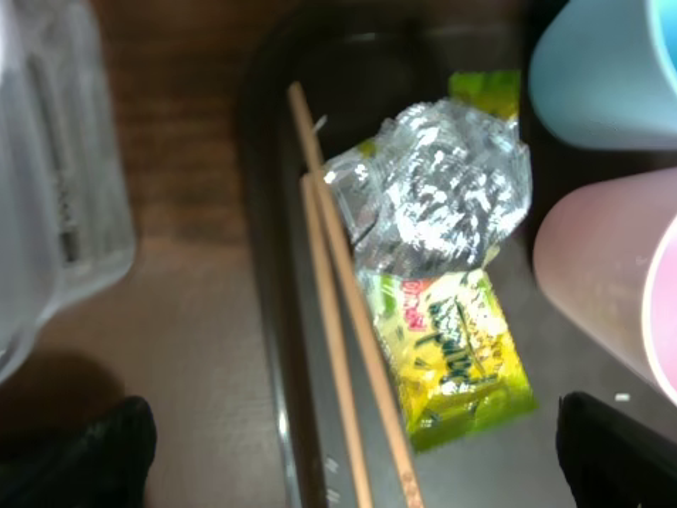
1. Which way, right or left, would the light blue cup travel in the picture if someone kicked it straight at the yellow-green wrapper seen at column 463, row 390?
left
2. In the camera's image, would moving the light blue cup straight to the left head it toward the yellow-green wrapper?
yes
3. Switching sharp focus from the yellow-green wrapper to the light blue cup, should the focus distance move nearer or farther?
nearer
